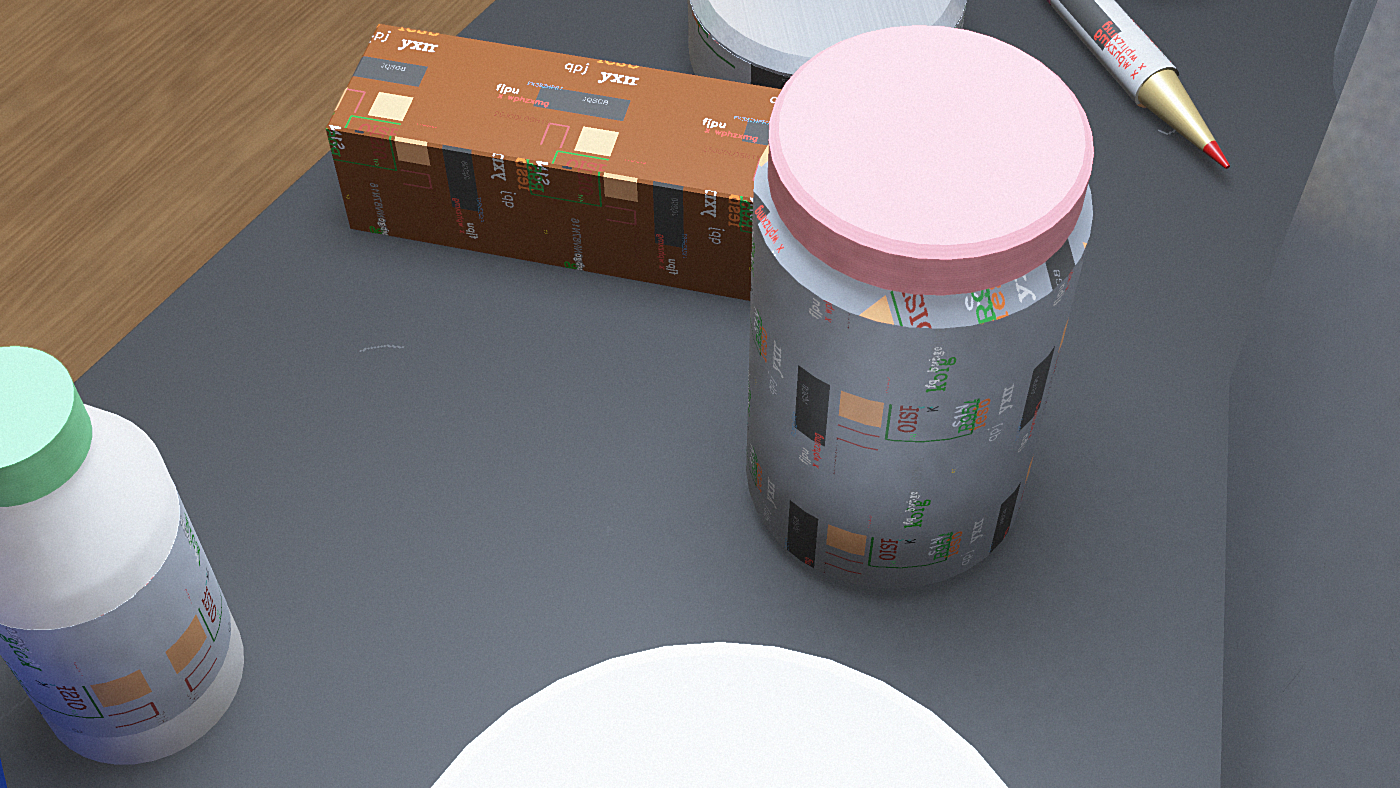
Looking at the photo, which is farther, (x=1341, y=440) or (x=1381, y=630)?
(x=1341, y=440)

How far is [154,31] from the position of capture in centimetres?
156.1

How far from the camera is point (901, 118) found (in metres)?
0.367

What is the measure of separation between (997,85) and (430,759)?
20.4cm

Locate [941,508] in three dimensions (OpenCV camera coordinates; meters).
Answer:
(0.056, 0.027, 0.416)

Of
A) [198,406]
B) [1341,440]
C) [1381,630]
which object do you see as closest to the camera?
[1381,630]

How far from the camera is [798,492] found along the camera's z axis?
1.397 ft

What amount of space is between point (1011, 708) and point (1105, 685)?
2.4cm

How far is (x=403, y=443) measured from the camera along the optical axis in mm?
478

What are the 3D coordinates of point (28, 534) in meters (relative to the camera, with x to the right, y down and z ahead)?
(-0.134, 0.028, 0.354)

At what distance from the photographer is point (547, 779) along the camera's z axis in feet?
1.327

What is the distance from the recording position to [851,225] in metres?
0.350

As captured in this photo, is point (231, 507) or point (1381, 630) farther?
point (231, 507)

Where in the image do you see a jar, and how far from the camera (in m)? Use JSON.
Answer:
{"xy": [910, 298], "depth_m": 0.359}

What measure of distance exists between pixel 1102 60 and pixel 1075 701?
8.64 inches

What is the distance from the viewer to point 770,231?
373 mm

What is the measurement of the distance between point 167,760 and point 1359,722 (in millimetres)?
269

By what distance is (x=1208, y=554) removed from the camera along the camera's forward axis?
456 mm
